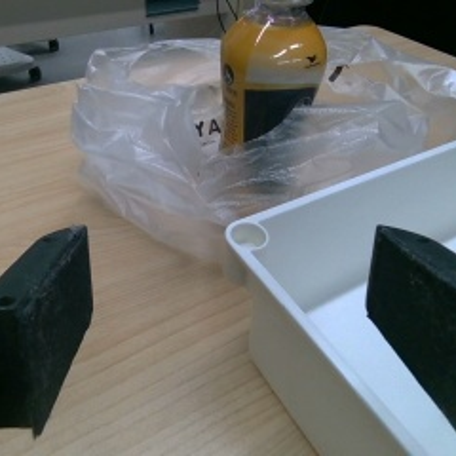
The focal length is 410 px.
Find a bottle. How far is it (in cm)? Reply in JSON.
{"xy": [274, 42], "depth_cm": 20.6}
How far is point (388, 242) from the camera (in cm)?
9.2
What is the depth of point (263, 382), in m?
0.217
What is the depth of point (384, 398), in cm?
21.1
